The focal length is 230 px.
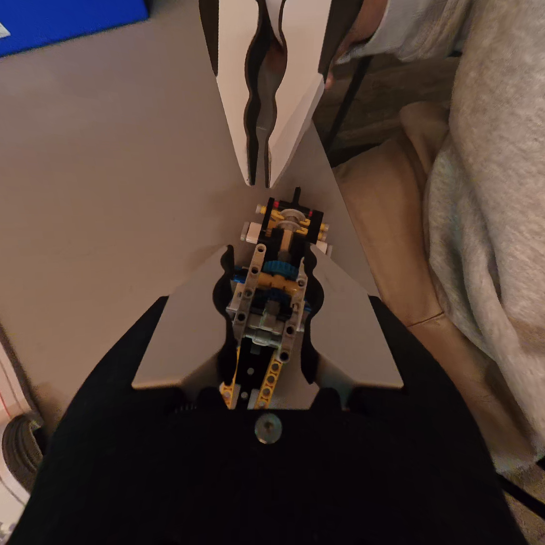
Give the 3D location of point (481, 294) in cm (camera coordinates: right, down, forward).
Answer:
(14.6, 1.5, 16.0)

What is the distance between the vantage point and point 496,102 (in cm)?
12.8

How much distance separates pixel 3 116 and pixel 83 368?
0.223 meters

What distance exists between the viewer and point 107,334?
177 mm

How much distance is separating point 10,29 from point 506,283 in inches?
16.69

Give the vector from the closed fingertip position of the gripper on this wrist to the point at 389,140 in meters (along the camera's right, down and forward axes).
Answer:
(0.160, -0.166, 0.160)

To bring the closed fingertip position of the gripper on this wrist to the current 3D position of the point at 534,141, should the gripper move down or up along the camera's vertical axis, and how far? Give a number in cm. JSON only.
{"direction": "up", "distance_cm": 5.2}

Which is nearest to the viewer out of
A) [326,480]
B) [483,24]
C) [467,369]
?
[326,480]

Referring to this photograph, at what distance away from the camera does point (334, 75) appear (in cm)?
104.4

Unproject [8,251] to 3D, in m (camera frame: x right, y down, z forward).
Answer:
(-0.208, -0.017, 0.180)

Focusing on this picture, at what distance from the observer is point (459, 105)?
15.1 cm

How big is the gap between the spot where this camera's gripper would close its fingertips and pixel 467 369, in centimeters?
22.8

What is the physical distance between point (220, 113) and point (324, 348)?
0.751 feet

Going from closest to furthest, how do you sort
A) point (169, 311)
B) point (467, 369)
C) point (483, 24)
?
point (169, 311) → point (483, 24) → point (467, 369)

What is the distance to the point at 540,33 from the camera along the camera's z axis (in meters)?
0.113

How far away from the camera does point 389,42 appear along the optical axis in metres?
0.200

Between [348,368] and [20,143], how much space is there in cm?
29.9

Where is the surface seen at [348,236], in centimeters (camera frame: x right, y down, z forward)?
(6.8, -3.2, 20.4)

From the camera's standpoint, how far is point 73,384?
171mm

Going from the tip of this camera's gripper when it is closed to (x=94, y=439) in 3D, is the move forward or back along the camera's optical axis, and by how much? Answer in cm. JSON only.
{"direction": "back", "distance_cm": 10.1}

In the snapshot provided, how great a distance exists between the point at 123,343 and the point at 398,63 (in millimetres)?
1589

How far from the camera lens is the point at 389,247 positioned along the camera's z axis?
24.8cm

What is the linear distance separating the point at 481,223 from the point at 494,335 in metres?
0.079

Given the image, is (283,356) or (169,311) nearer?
(169,311)

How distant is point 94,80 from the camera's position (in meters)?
0.205

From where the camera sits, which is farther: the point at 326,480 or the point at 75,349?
the point at 75,349

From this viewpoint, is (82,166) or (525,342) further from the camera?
(82,166)
